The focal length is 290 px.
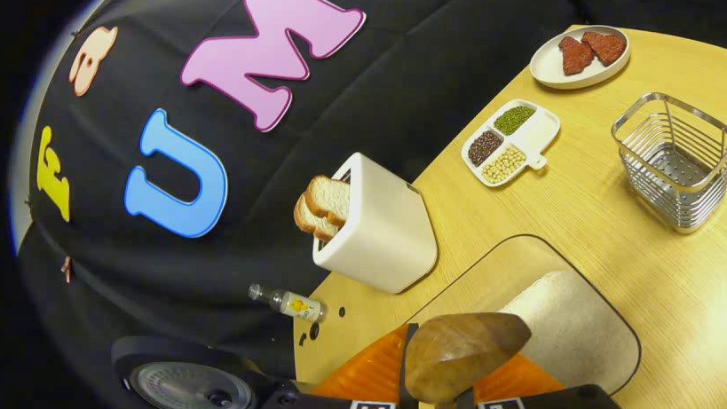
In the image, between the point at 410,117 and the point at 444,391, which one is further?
the point at 410,117

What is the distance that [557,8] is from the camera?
19.70 inches

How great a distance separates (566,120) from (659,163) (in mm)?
185

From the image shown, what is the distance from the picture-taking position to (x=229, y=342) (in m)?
0.78

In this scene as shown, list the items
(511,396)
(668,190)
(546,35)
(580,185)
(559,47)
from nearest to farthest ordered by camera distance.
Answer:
(511,396)
(668,190)
(580,185)
(559,47)
(546,35)

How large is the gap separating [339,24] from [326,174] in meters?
0.41

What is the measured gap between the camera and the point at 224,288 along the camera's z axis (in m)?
0.74

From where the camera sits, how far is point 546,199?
30.3 centimetres

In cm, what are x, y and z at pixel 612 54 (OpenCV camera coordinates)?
(36.4, -27.5, 25.2)

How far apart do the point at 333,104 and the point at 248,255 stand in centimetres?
50.4

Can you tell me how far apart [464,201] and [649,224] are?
0.29 meters

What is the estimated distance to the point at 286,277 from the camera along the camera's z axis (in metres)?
0.79

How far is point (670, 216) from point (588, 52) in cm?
36.9

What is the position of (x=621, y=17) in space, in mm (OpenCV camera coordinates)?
(729, -682, 395)

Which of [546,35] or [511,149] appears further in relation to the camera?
[546,35]

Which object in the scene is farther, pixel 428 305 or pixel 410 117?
pixel 410 117

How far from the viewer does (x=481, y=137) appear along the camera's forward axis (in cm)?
47.1

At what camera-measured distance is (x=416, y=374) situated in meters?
0.08

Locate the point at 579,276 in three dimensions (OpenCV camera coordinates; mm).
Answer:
(206, 84, 211)

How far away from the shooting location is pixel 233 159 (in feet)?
2.10

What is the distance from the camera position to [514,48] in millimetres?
573

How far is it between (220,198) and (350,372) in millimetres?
690

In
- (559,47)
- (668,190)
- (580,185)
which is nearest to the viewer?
(668,190)
